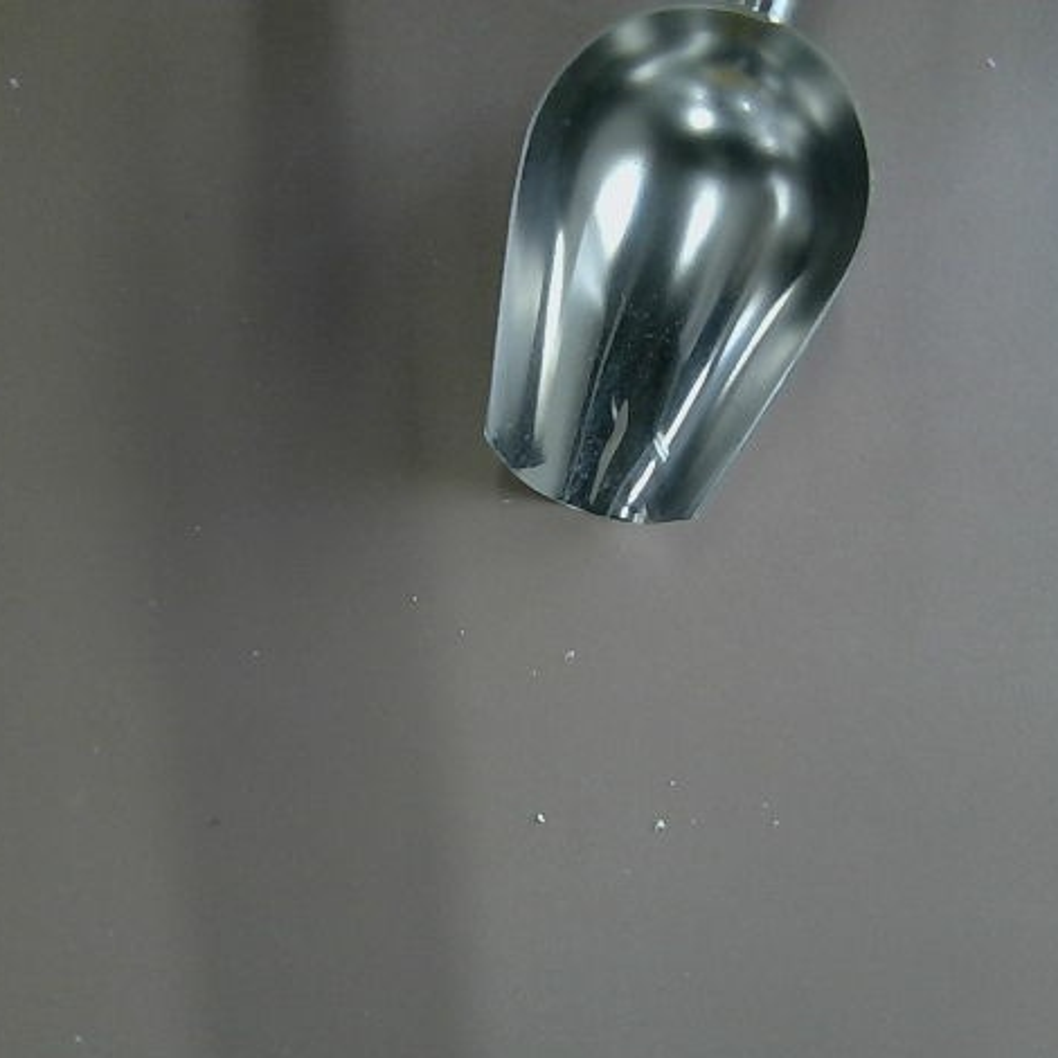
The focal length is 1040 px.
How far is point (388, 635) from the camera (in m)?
0.335
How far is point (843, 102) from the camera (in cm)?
27.5
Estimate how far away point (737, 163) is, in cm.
29.2
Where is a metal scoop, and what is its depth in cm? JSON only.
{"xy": [671, 262], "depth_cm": 30.0}
